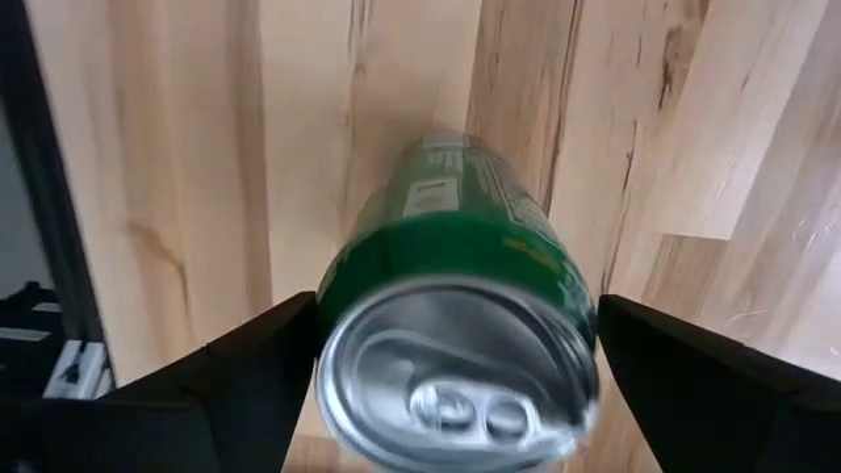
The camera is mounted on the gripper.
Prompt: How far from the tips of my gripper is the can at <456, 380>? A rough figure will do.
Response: 3 centimetres.

